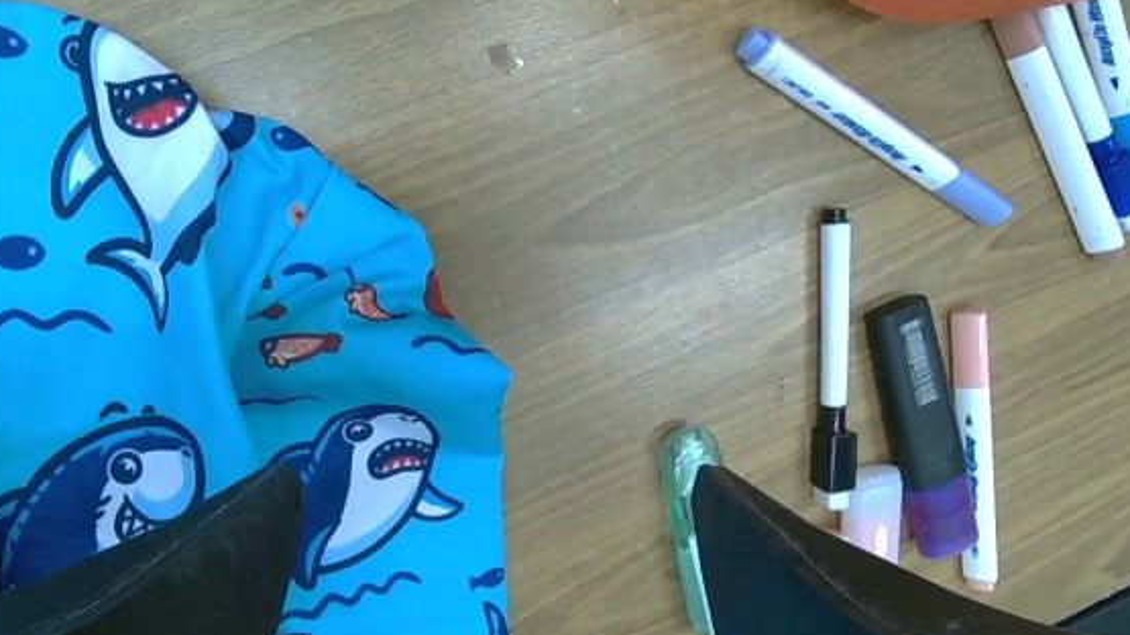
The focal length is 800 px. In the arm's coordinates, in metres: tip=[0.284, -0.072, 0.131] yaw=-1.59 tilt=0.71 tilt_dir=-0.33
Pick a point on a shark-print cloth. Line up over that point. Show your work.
Shark-print cloth: pixel (141, 300)
Where the gripper would land: (435, 396)
Gap right in the image ≈ -0.073 m
Gap up in the image ≈ 0.030 m
Image right, in the arm's axes = (cos(yaw), sin(yaw)) = (cos(-1.59), sin(-1.59)) = (-0.019, -1.000)
Image up, in the arm's axes = (-sin(yaw), cos(yaw)) = (1.000, -0.019)
Move = gap right * image right + gap up * image up = -0.073 * (-0.019, -1.000) + 0.030 * (1.000, -0.019) = (0.031, 0.072) m
New position = tip + move = (0.284, -0.072) + (0.031, 0.072) = (0.315, 0.000) m
Length of the move = sqrt(0.031^2 + 0.072^2) = 0.078 m
Already lined up (within 0.02 m)? 0.078 >= 0.02, so no
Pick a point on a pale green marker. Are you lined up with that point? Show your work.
Pale green marker: pixel (689, 438)
Where the gripper would land: (435, 396)
Gap right in the image ≈ 0.094 m
Gap up in the image ≈ -0.027 m
Image right, in the arm's axes = (cos(yaw), sin(yaw)) = (cos(-1.59), sin(-1.59)) = (-0.019, -1.000)
Image up, in the arm's axes = (-sin(yaw), cos(yaw)) = (1.000, -0.019)
Move = gap right * image right + gap up * image up = 0.094 * (-0.019, -1.000) + (-0.027) * (1.000, -0.019) = (-0.029, -0.093) m
New position = tip + move = (0.284, -0.072) + (-0.029, -0.093) = (0.255, -0.165) m
Length of the move = sqrt((-0.029)^2 + (-0.093)^2) = 0.097 m
Lined up (within 0.02 m)? 0.097 >= 0.02, so no
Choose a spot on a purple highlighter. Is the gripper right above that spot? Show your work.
Purple highlighter: pixel (927, 452)
Where the gripper would land: (435, 396)
Gap right in the image ≈ 0.190 m
Gap up in the image ≈ -0.038 m
Image right, in the arm's axes = (cos(yaw), sin(yaw)) = (cos(-1.59), sin(-1.59)) = (-0.019, -1.000)
Image up, in the arm's axes = (-sin(yaw), cos(yaw)) = (1.000, -0.019)
Move = gap right * image right + gap up * image up = 0.190 * (-0.019, -1.000) + (-0.038) * (1.000, -0.019) = (-0.042, -0.189) m
New position = tip + move = (0.284, -0.072) + (-0.042, -0.189) = (0.242, -0.261) m
Length of the move = sqrt((-0.042)^2 + (-0.189)^2) = 0.194 m
Lined up (within 0.02 m)? 0.194 >= 0.02, so no
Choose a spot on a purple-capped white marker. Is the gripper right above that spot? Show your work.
Purple-capped white marker: pixel (770, 58)
Where the gripper would land: (435, 396)
Gap right in the image ≈ 0.113 m
Gap up in the image ≈ 0.099 m
Image right, in the arm's axes = (cos(yaw), sin(yaw)) = (cos(-1.59), sin(-1.59)) = (-0.019, -1.000)
Image up, in the arm's axes = (-sin(yaw), cos(yaw)) = (1.000, -0.019)
Move = gap right * image right + gap up * image up = 0.113 * (-0.019, -1.000) + 0.099 * (1.000, -0.019) = (0.097, -0.115) m
New position = tip + move = (0.284, -0.072) + (0.097, -0.115) = (0.381, -0.187) m
Length of the move = sqrt(0.097^2 + (-0.115)^2) = 0.150 m
Lined up (within 0.02 m)? 0.150 >= 0.02, so no
